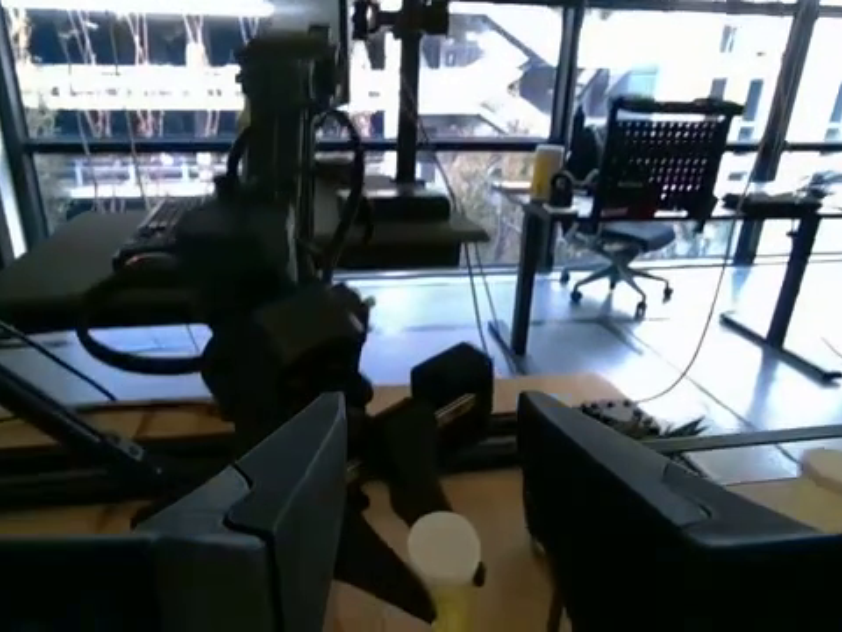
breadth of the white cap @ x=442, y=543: 2.6 cm
